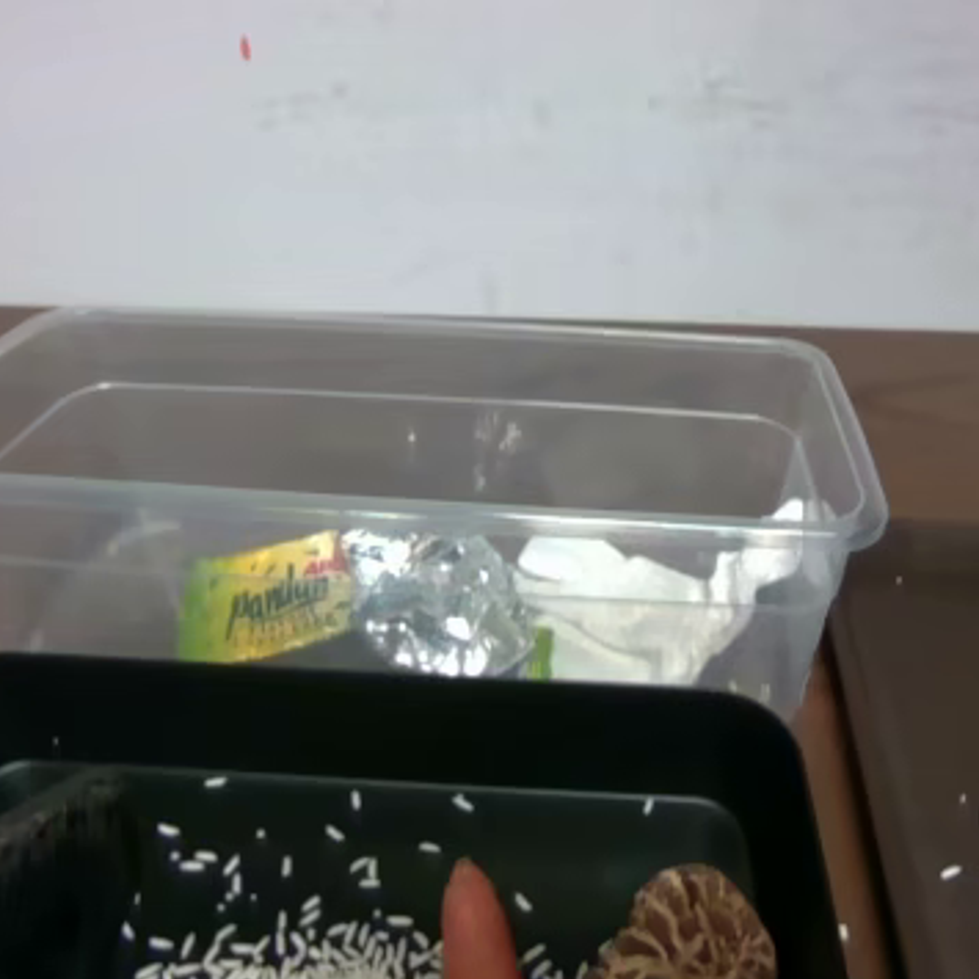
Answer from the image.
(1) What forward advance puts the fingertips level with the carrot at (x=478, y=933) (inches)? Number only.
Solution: 3.4
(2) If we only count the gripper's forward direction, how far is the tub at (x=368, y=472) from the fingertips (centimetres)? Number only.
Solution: 29.1
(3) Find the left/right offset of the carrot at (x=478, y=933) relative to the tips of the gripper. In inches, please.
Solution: left: 0.9
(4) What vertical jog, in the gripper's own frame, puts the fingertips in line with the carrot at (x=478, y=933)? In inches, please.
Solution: down: 5.2
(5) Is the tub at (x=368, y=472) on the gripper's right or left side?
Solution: left
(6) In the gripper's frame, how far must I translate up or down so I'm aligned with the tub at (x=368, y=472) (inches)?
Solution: down: 3.7
